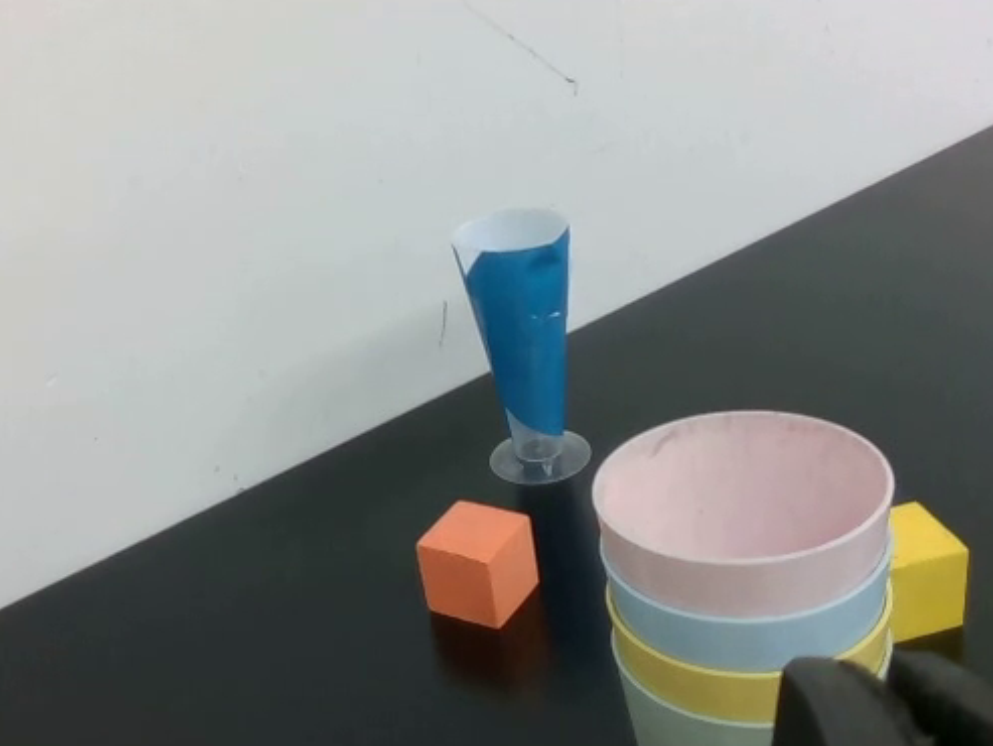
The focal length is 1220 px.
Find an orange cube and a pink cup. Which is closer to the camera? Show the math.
Orange cube: pixel (476, 561), depth ≈ 49.4 cm
Pink cup: pixel (736, 513), depth ≈ 36.1 cm
Comparison: 36.1 < 49.4
Closer to the camera: pink cup
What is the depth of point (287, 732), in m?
0.48
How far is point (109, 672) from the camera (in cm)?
53.2
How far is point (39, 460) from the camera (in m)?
0.58
